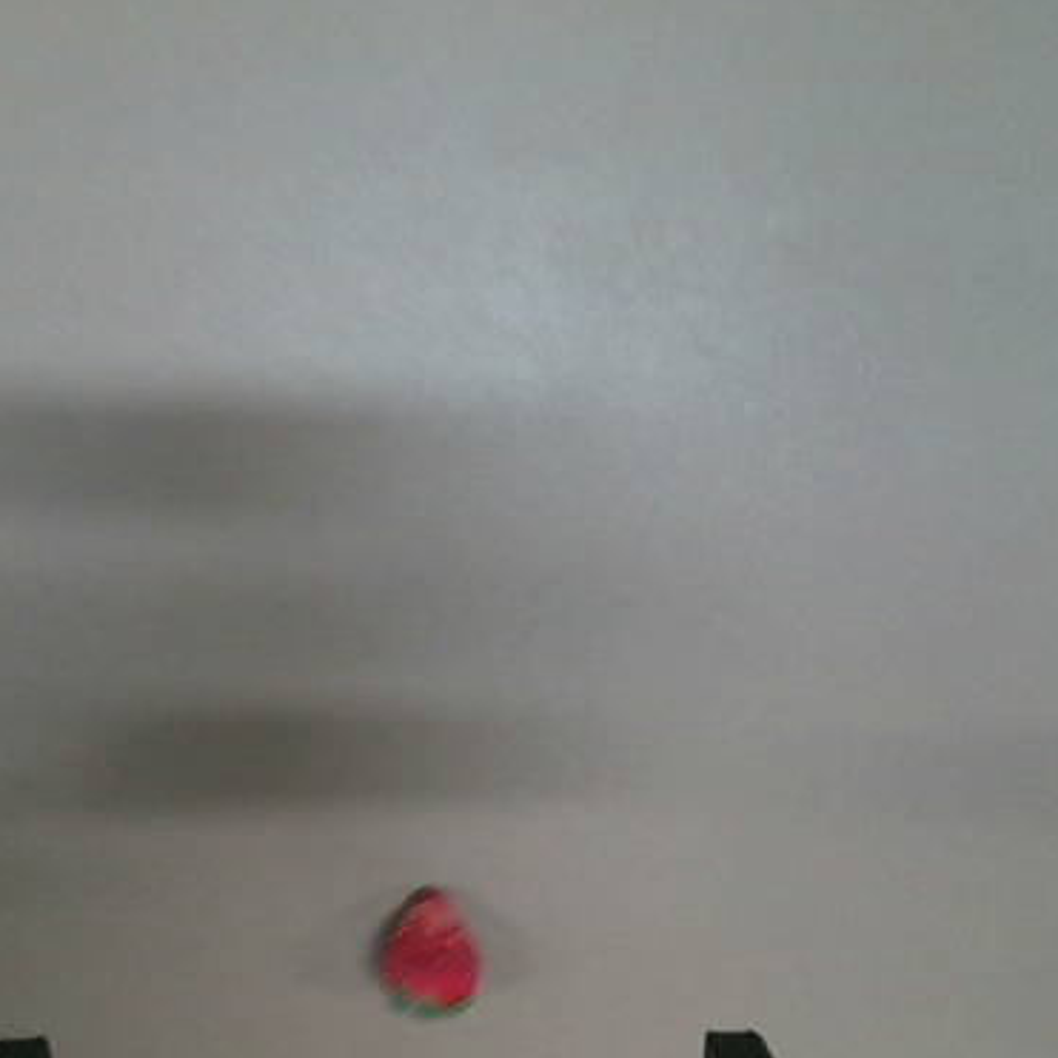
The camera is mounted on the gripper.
Q: What width must the gripper clear to close on the small red strawberry @ <426, 965>?
A: 1.1 inches
